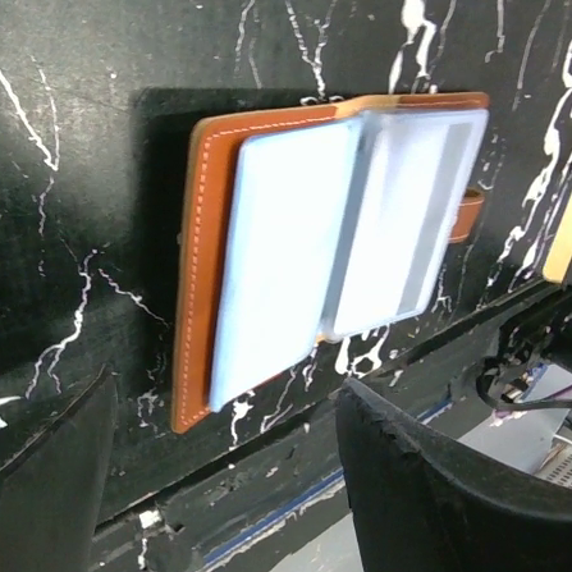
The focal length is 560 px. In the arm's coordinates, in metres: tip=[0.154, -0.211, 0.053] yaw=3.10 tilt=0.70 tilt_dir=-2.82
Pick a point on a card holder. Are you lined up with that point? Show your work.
Card holder: at (210, 303)
Where the gripper would land if it went straight down: (172, 335)
Gap right in the picture ≈ 0.014 m
Gap up in the picture ≈ 0.005 m
Picture right, in the arm's axes = (cos(yaw), sin(yaw)) = (cos(3.10), sin(3.10)) = (-0.999, 0.042)
Picture up, in the arm's axes = (-sin(yaw), cos(yaw)) = (-0.042, -0.999)
Move = gap right × picture right + gap up × picture up = 0.014 × (-0.999, 0.042) + 0.005 × (-0.042, -0.999) = (-0.014, -0.004) m
Goal = tip + move = (0.154, -0.211) + (-0.014, -0.004) = (0.140, -0.215) m
Distance to move = √((-0.014)² + (-0.004)²) = 0.015 m
Lined up (within 0.02 m)? 0.015 < 0.02, so yes
